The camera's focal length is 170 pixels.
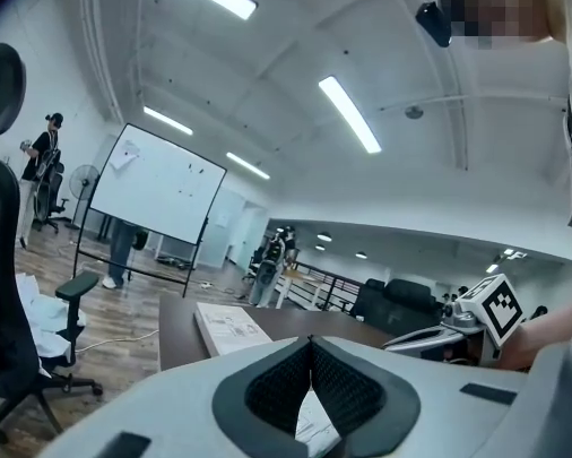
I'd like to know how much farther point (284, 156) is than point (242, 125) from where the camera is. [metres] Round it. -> 0.8 m more distance.
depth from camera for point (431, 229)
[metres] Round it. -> I'd say 2.2 m.
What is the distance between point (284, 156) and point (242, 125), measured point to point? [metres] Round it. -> About 1.4 m, straight-line.
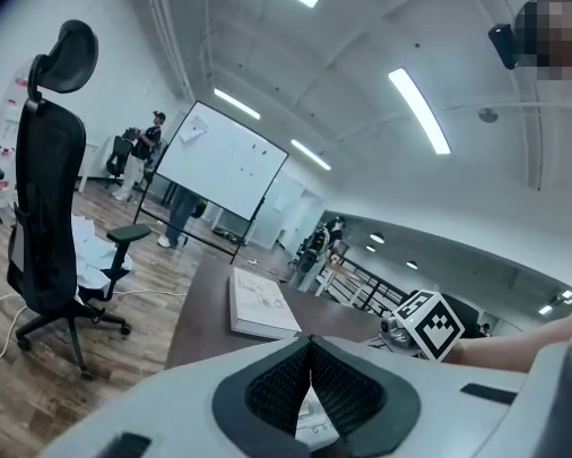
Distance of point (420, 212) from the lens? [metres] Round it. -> Depth: 2.7 m.
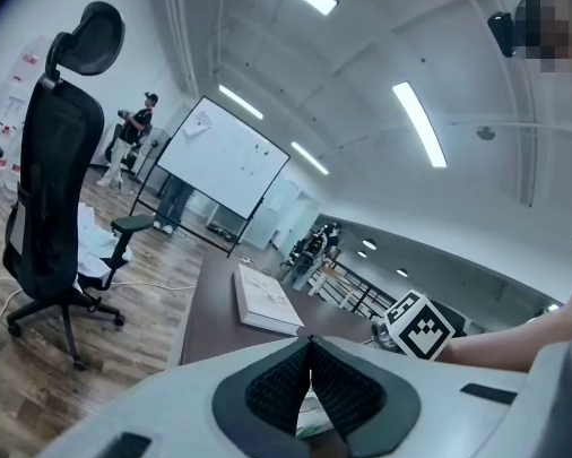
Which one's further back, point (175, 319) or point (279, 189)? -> Point (279, 189) is deeper.
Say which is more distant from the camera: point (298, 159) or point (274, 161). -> Farther: point (298, 159)
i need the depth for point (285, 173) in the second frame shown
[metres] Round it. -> Maybe 5.2 m.
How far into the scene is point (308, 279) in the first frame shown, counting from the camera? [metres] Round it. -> About 3.1 m from the camera.
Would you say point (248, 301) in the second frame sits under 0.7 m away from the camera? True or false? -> True
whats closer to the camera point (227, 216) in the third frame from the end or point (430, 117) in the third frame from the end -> That's point (430, 117) in the third frame from the end.
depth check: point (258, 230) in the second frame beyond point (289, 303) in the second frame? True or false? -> True
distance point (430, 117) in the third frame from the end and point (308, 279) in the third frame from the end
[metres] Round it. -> Roughly 3.4 m in a straight line.
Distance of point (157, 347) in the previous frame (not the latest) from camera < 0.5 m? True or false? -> False
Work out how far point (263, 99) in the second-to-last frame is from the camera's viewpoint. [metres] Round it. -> The depth is 4.2 m.
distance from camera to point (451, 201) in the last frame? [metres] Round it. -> Close to 2.3 m.
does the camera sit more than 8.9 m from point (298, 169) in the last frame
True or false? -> False
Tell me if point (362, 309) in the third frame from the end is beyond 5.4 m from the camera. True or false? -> False
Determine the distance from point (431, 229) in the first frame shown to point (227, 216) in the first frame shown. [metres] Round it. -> Estimated: 5.0 m.
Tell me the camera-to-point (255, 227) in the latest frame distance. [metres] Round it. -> Somewhere near 5.2 m.
